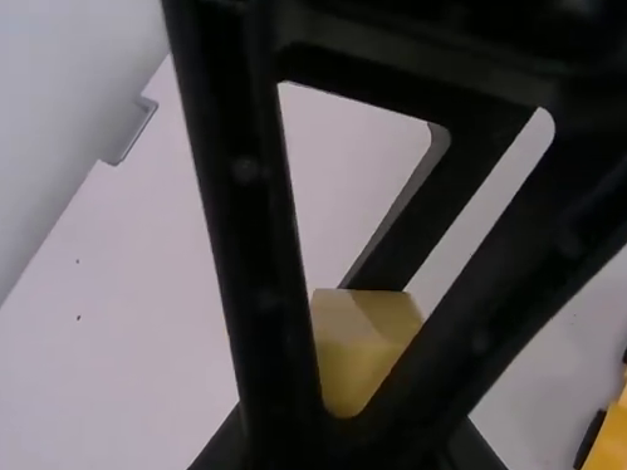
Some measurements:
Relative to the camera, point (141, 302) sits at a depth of 35.1cm.
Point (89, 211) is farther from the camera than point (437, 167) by 32.3cm.
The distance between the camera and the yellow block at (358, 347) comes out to 6.7cm.
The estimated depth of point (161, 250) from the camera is 36.1cm.
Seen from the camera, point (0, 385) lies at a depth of 38.6cm.
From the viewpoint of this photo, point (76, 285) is 38.8cm away.
